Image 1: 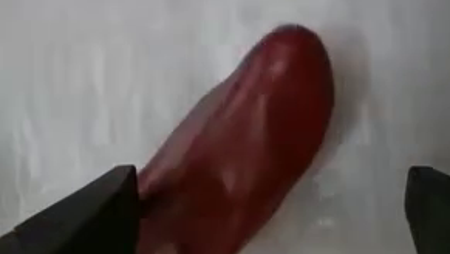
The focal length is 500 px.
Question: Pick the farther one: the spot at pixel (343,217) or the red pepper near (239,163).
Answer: The spot at pixel (343,217)

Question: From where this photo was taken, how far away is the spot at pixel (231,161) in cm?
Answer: 11.0 cm

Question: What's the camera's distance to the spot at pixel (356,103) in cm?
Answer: 12.8 cm

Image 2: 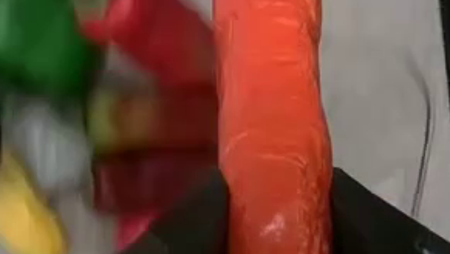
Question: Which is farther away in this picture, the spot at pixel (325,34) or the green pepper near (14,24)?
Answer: The spot at pixel (325,34)

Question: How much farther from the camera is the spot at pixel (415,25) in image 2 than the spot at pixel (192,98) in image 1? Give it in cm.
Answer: 29.0 cm

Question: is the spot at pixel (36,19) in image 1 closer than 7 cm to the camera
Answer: No

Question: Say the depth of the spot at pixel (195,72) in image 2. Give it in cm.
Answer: 25.5 cm

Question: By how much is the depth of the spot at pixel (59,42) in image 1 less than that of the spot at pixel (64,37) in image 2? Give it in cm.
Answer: 6.8 cm

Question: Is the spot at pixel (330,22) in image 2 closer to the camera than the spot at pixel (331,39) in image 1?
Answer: No

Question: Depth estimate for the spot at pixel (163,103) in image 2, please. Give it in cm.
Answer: 25.2 cm

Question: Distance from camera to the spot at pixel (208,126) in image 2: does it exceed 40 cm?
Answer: No

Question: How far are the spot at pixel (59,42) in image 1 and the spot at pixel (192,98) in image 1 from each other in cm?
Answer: 4.9 cm

